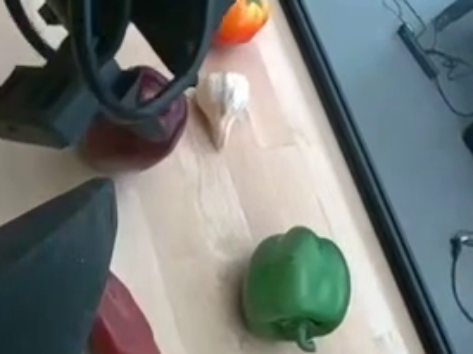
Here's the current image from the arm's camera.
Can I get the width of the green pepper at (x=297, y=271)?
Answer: about 0.078 meters
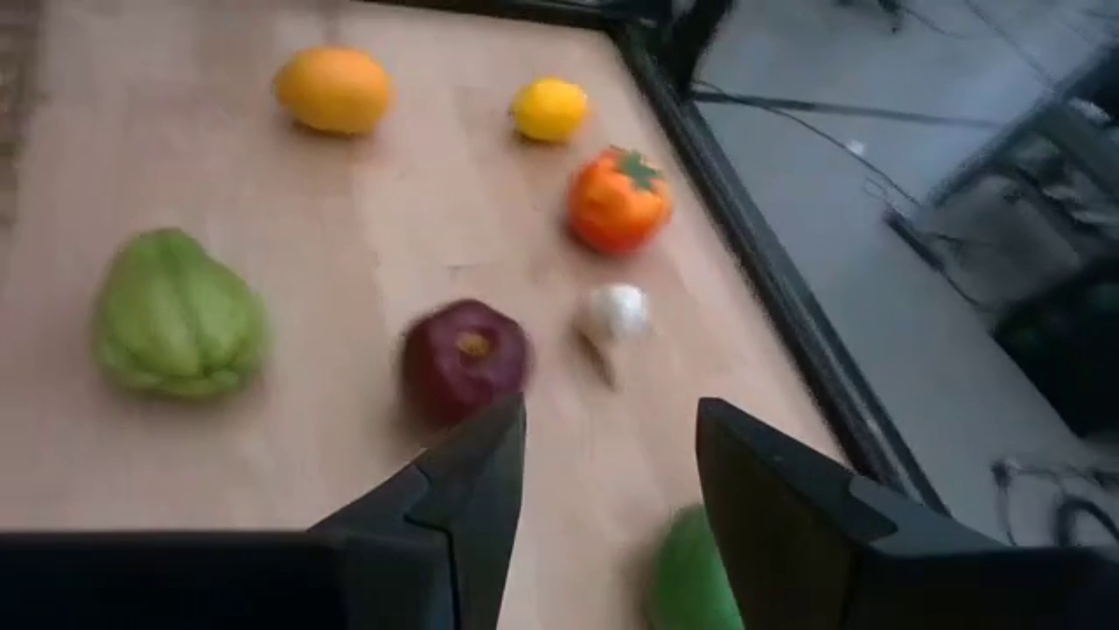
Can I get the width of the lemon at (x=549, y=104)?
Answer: about 0.056 meters
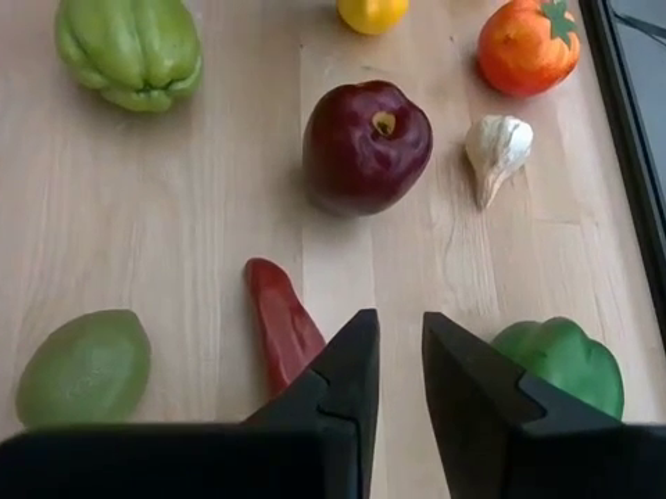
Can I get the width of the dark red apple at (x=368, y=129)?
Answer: about 0.070 meters
